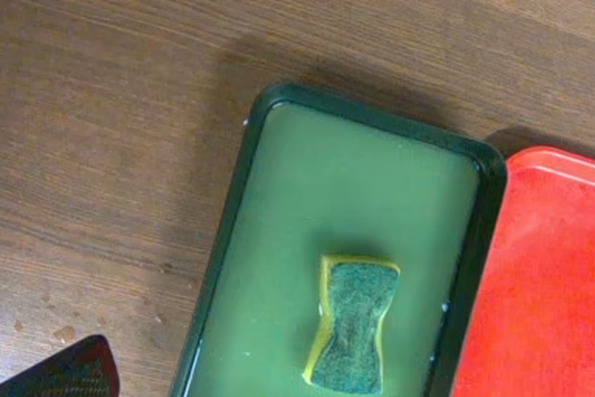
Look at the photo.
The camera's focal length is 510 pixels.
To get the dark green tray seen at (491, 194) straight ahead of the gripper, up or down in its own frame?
Down

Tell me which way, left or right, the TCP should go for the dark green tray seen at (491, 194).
Right

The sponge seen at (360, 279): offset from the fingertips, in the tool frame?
0.5cm to the left, 14.7cm down, 21.9cm forward

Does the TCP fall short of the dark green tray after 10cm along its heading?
Yes

